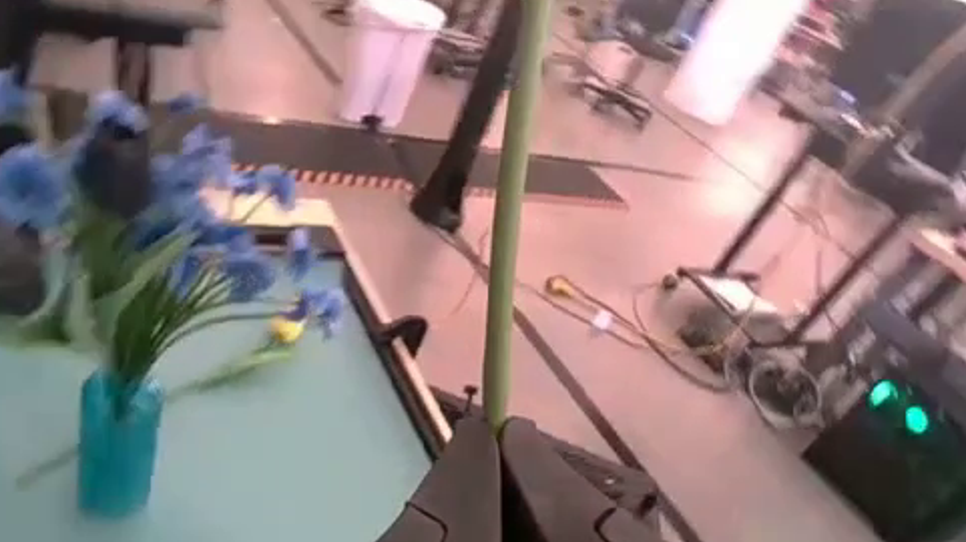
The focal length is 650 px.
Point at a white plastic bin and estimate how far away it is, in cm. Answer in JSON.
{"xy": [398, 21], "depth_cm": 306.1}
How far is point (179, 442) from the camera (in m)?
0.574
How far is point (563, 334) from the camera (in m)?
2.621
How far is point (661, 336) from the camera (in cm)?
290.7
